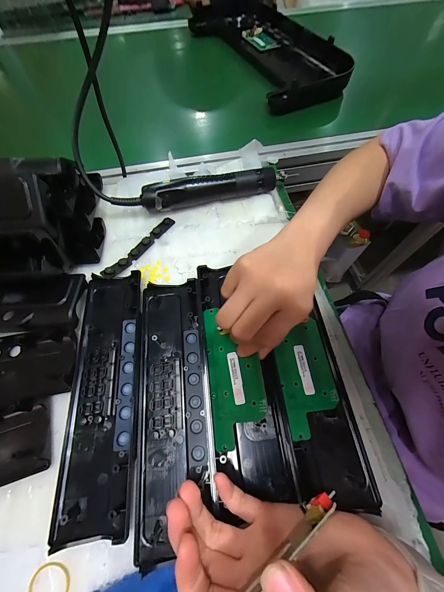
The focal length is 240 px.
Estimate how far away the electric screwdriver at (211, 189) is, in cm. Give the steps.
Edge pixels: (139, 202), (283, 175)
True size across the view ~ 21.7 cm
Size in pixels = sqrt((283 - 139)**2 + (202 - 175)**2) = 147 px
Distance = focal length * true size / size in pixels = 240 * 21.7 / 147 = 35.4 cm
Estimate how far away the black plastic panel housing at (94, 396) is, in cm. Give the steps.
Edge pixels: (133, 271), (94, 540)
True size across the view ~ 27.9 cm
Size in pixels = sqrt((133 - 94)**2 + (540 - 271)**2) = 272 px
Distance = focal length * true size / size in pixels = 240 * 27.9 / 272 = 24.6 cm
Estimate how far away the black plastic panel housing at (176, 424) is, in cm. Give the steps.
Edge pixels: (182, 284), (171, 559)
True size across the view ~ 27.9 cm
Size in pixels = sqrt((182 - 171)**2 + (559 - 284)**2) = 275 px
Distance = focal length * true size / size in pixels = 240 * 27.9 / 275 = 24.3 cm
